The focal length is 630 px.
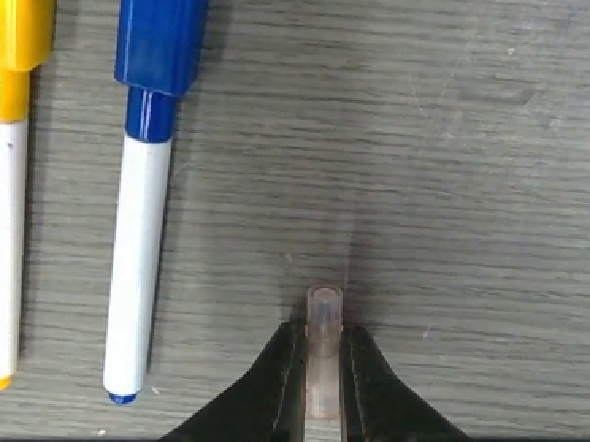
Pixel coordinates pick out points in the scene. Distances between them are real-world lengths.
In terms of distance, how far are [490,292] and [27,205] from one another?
0.105 metres

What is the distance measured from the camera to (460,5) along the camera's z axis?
0.375 feet

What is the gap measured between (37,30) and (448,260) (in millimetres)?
93

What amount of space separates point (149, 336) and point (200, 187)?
0.039 metres

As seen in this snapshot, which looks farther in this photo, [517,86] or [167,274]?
[167,274]

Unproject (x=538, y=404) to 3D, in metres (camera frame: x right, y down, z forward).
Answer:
(0.063, 0.048, 0.155)

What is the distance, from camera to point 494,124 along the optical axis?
0.405 feet

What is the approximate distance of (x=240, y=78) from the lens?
0.124 meters

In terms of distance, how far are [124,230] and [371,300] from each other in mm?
57

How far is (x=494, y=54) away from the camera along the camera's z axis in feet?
0.386

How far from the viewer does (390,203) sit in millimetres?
133

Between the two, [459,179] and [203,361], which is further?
[203,361]

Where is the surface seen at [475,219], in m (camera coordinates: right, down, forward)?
(0.039, 0.000, 0.133)

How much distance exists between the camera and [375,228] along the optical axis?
13.6 centimetres

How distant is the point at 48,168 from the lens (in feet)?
0.444

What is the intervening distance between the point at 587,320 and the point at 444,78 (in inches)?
2.72

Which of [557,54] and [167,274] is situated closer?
[557,54]

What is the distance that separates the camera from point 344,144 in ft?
0.420

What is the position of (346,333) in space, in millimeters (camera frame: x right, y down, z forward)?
(11, 24, 133)

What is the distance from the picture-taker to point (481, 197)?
0.429 ft

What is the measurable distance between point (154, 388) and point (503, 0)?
4.81 inches
